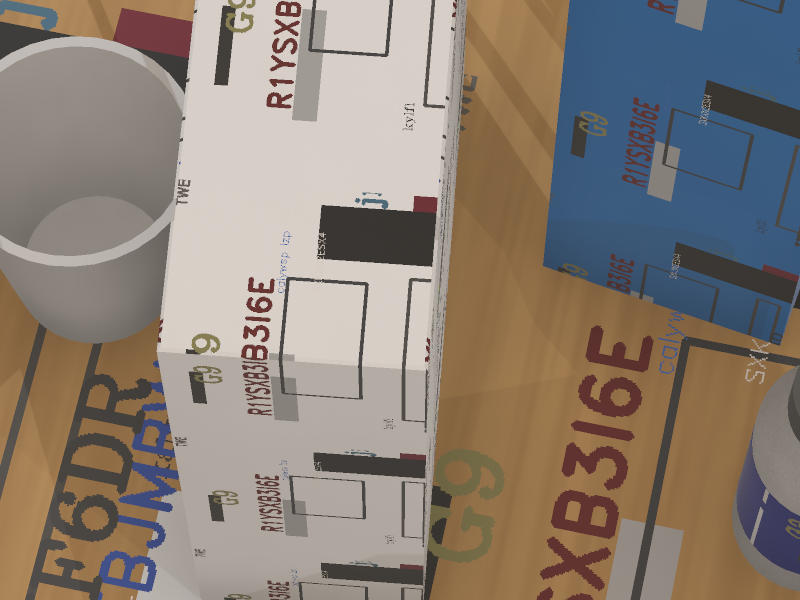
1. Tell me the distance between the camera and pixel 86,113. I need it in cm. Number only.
96.4
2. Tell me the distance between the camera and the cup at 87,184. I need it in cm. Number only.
99.6
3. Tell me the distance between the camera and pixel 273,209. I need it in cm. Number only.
79.7
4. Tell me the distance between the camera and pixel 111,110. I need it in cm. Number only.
96.0
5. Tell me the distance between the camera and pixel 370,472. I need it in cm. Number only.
85.0
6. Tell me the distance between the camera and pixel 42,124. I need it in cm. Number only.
96.3
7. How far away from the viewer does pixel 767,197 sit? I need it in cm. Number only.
90.2
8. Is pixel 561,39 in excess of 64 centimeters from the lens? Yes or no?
yes
